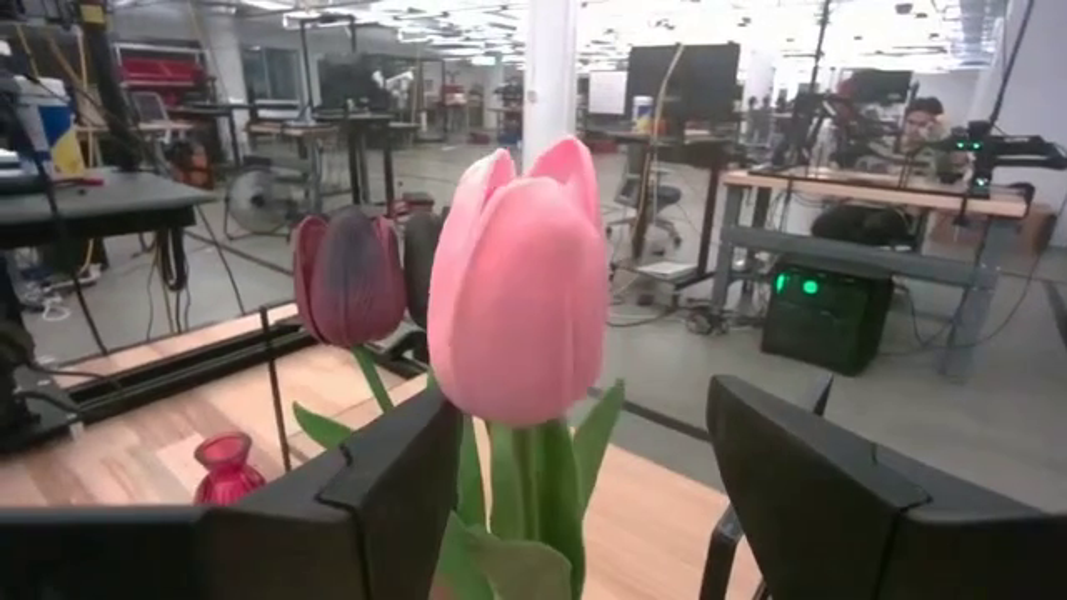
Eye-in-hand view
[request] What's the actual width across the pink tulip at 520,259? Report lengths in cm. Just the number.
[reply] 2.8
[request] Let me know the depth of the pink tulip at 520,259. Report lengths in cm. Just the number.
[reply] 7.9
